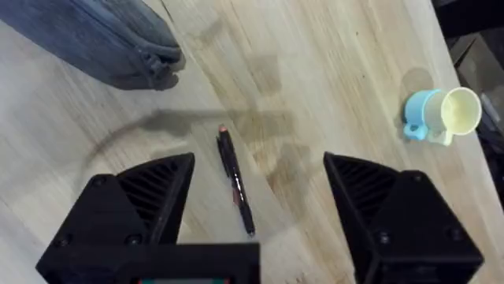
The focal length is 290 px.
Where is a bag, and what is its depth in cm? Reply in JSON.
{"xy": [109, 35], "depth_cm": 20.8}
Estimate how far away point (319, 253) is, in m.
0.385
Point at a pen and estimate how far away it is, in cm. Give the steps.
Position in the image: (224, 143)
Edge pixels: (219, 127), (252, 236)
Apparent span = √((252 − 219)² + (236 − 127)²) = 114 px
True span ≈ 13.7 cm
Distance = focal length × true span ÷ apparent span = 290 × 13.7 ÷ 114 = 34.9 cm
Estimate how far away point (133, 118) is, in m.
0.301
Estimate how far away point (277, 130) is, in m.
0.347
